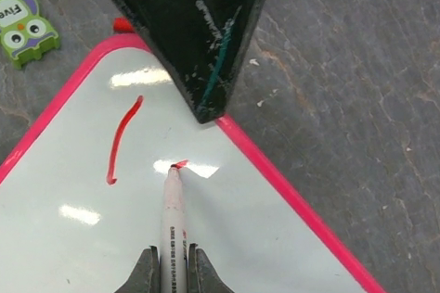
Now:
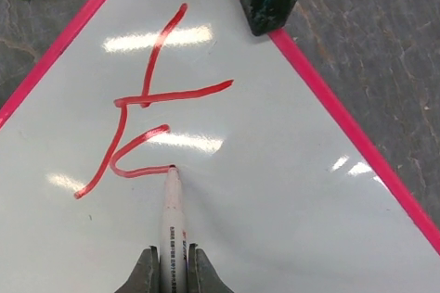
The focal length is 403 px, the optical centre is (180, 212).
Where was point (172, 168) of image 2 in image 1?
moved
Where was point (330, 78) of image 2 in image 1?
[310, 126]
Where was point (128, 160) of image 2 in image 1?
moved
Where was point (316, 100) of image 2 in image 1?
[257, 176]
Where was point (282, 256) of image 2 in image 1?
out of view
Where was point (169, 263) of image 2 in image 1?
on the gripper
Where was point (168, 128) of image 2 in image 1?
moved
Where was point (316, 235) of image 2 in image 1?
out of view
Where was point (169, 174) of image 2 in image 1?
moved
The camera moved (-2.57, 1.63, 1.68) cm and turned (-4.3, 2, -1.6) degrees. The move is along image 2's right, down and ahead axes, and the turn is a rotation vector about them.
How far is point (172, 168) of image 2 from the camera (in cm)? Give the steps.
Same point in image 1: it moved, so can't triangulate
Depth by eye ≈ 18.2 cm
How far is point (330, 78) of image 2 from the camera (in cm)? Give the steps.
Same point in image 1: (310, 126)
Lens distortion: small
With the camera's turn undone = (310, 126) rotated by (4.3, -2, 1.6) degrees = (300, 98)
Disparity in x = 300 - 330 = -30 px
Pixels from centre = 300 - 180 = 120 px
Depth = (focal length * move right - pixels from centre * move ahead) / disparity = (403 * (-2.57) - 120 * 1.68) / (-30) = (-1035.71 - 201.6) / (-30) = -1237.31 / (-30) = 41.2 cm
